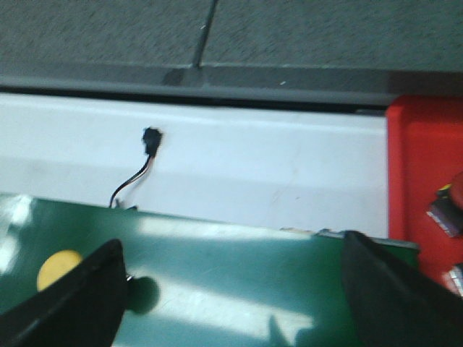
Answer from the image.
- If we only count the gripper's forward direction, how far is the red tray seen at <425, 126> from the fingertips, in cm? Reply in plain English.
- Only counting the approach direction, the red tray seen at <425, 126> is forward of the fingertip plane by 29.2 cm.
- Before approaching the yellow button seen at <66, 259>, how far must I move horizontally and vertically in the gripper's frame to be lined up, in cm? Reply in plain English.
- To line the gripper up with the yellow button seen at <66, 259> in its own frame, it should move 13.4 cm to the left and 10.1 cm down.
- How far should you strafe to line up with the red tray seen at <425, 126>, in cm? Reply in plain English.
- To line the gripper up with the red tray seen at <425, 126>, it needs to move 21.2 cm to the right.
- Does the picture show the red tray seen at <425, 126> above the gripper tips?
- Yes.
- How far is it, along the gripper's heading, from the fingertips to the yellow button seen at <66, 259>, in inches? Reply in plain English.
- Depth-wise, along the approach, the yellow button seen at <66, 259> lies in front of the fingers by 5.7 in.
